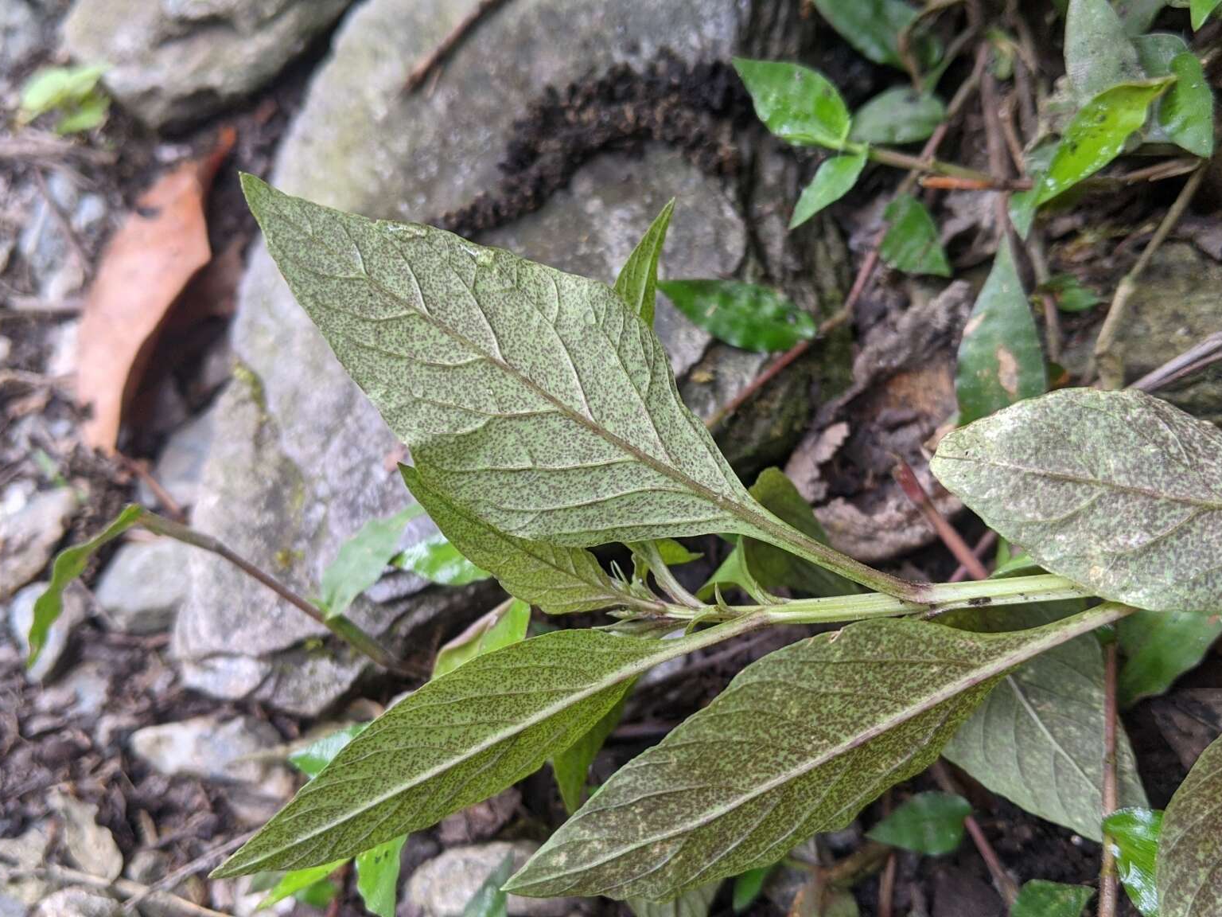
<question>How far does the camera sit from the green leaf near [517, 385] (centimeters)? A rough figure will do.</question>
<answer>12 cm.</answer>
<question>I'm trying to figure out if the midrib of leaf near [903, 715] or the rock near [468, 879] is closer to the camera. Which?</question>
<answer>The closer one is the midrib of leaf.</answer>
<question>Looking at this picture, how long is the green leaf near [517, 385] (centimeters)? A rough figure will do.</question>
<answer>I make the green leaf near [517, 385] about 8 cm.</answer>
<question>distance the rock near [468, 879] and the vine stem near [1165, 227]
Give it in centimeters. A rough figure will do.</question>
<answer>It comes to 14 cm.</answer>
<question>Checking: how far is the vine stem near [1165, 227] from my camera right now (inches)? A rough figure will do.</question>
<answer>Roughly 6 in from the viewpoint.</answer>
